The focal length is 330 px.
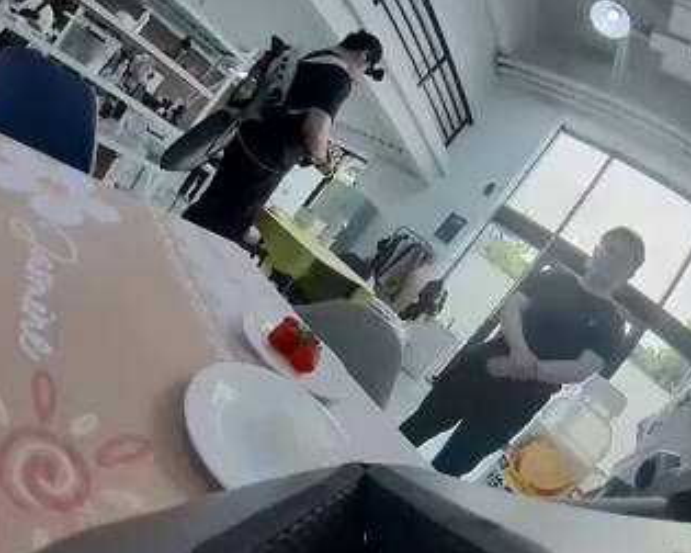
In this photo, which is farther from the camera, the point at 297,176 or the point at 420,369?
the point at 297,176

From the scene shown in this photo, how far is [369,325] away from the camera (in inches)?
33.01

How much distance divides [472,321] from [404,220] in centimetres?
178.7

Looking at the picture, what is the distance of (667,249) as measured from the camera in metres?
3.227

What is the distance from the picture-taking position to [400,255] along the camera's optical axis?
427.9 centimetres

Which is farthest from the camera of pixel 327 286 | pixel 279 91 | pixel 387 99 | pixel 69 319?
pixel 387 99

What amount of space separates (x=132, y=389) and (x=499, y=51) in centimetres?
612.9

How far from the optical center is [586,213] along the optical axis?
3887mm

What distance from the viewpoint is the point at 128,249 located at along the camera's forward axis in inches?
12.61

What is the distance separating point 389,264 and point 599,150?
3598 millimetres

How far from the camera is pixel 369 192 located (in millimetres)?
5363

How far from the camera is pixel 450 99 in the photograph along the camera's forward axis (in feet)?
14.398

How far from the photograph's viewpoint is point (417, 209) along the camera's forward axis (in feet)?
15.908

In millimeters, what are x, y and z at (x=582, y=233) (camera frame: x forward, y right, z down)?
(3847, 3142, -621)

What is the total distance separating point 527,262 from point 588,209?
117.1cm

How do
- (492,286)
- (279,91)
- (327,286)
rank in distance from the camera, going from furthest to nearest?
1. (492,286)
2. (327,286)
3. (279,91)

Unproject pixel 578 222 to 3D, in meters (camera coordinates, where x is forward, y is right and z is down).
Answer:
(3.912, 3.121, -0.777)

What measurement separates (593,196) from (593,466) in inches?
199.66

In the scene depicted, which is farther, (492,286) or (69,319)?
(492,286)

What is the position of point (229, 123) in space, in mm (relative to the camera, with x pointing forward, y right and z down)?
(1463, -543, -716)

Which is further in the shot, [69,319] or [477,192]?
[477,192]

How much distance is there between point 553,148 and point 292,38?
391.0 centimetres

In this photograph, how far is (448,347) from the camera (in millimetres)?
3868
